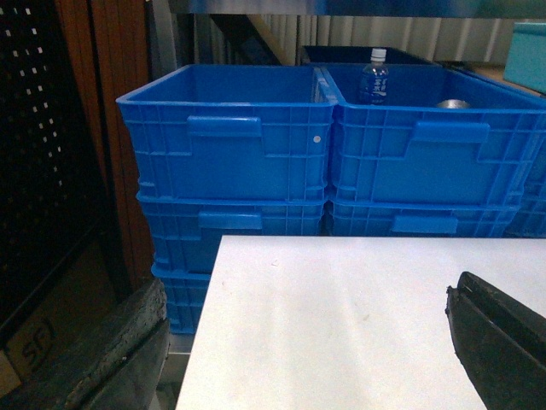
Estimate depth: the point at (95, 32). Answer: 79.5 cm.
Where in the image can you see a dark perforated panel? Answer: (42, 154)
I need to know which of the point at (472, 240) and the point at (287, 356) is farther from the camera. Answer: The point at (472, 240).
